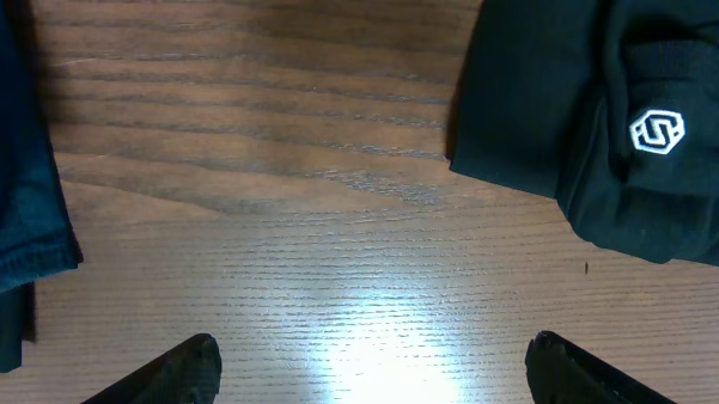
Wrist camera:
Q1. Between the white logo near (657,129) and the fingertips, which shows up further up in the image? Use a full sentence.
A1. The white logo near (657,129) is further up in the image.

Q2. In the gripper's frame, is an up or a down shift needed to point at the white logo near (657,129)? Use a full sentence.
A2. For pointing at the white logo near (657,129), the required vertical shift in the tool frame is up.

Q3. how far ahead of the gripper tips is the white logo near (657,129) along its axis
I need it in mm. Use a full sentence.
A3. Only counting the approach direction, the white logo near (657,129) is forward of the fingertip plane by 78 mm.

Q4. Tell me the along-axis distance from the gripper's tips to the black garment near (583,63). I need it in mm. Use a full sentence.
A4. Only counting the approach direction, the black garment near (583,63) is forward of the fingertip plane by 115 mm.

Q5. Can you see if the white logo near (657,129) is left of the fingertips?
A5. no

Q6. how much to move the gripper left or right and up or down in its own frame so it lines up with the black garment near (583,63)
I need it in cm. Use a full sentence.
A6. In gripper coordinates, pointing the fingers straight at the black garment near (583,63) calls for a shift of 9.4 cm to the right and 5.7 cm up.

